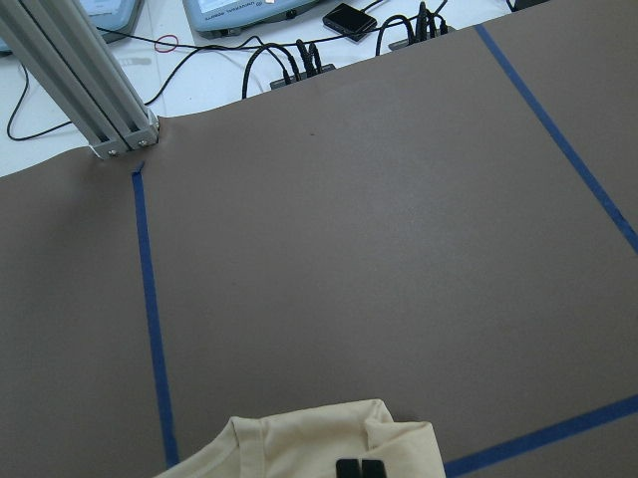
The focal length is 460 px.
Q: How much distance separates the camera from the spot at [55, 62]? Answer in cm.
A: 38
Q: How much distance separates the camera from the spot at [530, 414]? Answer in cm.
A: 32
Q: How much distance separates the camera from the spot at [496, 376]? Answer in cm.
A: 34
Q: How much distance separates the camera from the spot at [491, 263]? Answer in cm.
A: 38
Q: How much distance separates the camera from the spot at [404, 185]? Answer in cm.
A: 43
